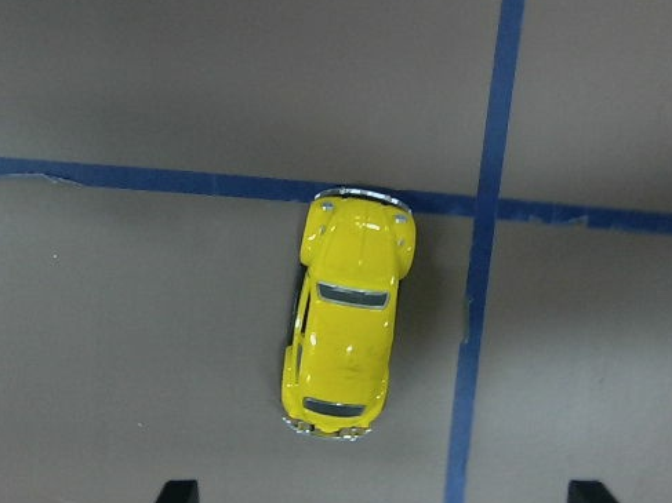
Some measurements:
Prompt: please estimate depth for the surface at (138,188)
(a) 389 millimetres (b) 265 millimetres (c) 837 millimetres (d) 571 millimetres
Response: (b) 265 millimetres

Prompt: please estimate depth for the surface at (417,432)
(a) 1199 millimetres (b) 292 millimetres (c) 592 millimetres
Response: (b) 292 millimetres

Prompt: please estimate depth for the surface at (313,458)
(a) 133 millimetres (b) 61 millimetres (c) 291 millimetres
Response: (c) 291 millimetres

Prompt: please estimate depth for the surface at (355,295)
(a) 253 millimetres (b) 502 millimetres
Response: (a) 253 millimetres

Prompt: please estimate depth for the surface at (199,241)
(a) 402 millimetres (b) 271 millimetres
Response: (b) 271 millimetres

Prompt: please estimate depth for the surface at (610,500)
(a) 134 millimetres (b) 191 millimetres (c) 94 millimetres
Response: (a) 134 millimetres

